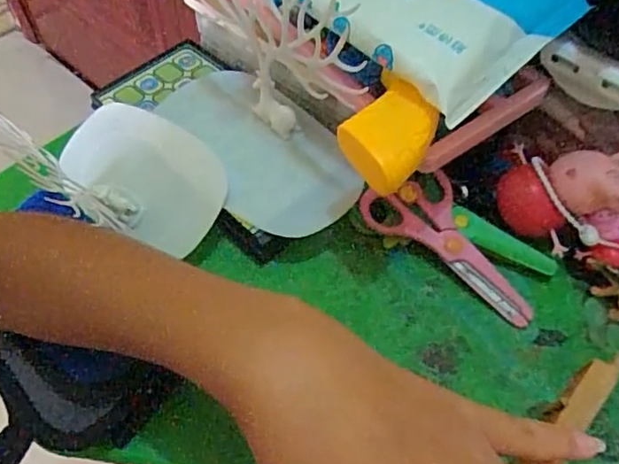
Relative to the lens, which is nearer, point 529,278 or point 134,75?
point 529,278

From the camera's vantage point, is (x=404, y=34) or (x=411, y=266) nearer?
(x=404, y=34)

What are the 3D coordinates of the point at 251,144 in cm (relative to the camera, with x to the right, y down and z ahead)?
(-4.2, -6.2, 40.9)

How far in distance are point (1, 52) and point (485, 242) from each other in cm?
162.5

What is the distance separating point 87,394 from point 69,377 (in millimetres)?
13

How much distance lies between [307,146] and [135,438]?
8.54 inches

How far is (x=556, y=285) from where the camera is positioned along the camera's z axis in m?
0.373

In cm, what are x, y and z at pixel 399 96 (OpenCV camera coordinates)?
(4.9, -7.4, 32.0)

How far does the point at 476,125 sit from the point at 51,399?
28.1cm

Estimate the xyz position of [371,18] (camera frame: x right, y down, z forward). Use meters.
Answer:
(0.034, -0.118, 0.320)

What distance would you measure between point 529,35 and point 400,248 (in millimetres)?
144

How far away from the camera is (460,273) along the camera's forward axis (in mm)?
370

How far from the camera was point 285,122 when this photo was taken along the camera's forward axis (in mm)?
405

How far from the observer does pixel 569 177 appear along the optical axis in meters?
0.353

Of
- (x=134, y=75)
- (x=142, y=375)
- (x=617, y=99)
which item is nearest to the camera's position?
(x=142, y=375)

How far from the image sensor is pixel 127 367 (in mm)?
300

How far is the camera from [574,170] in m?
0.352

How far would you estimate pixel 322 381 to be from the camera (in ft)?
0.616

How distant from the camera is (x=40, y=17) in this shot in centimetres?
159.5

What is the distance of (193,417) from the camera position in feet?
1.006

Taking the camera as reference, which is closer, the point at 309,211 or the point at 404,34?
the point at 404,34

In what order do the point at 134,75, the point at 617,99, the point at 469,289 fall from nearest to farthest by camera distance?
the point at 617,99 → the point at 469,289 → the point at 134,75
